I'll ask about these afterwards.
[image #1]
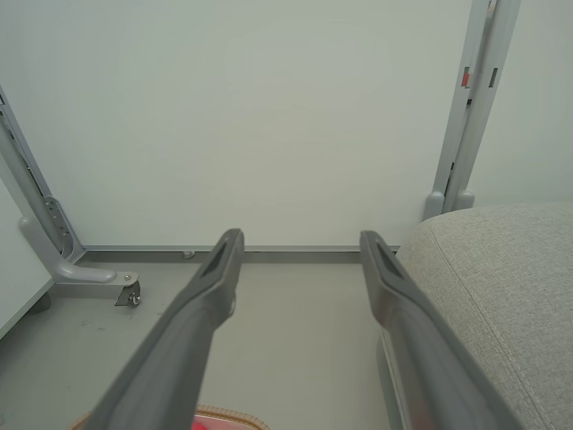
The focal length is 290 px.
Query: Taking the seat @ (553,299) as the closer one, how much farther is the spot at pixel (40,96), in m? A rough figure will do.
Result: 0.37 m
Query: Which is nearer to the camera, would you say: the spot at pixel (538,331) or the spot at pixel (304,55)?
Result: the spot at pixel (538,331)
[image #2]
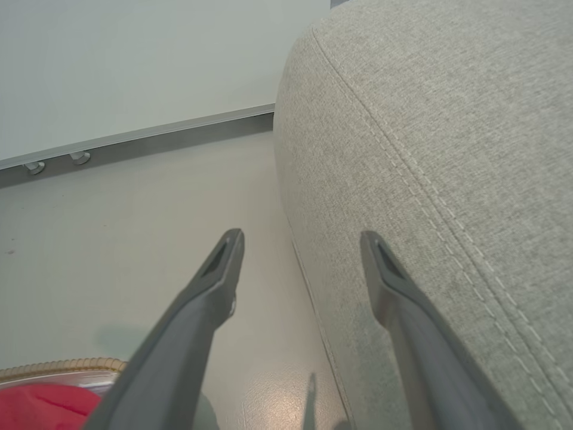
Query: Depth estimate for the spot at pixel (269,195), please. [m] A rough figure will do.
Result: 0.57 m
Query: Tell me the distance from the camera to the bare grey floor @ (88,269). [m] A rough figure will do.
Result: 0.51 m
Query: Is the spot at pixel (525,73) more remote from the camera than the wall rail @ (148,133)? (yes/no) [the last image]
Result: no
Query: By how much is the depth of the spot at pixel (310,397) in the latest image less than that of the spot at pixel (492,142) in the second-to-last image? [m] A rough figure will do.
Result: 0.25 m
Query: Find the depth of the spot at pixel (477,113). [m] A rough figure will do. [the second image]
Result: 0.14 m
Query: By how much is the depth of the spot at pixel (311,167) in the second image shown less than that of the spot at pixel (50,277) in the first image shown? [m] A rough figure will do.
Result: 0.50 m
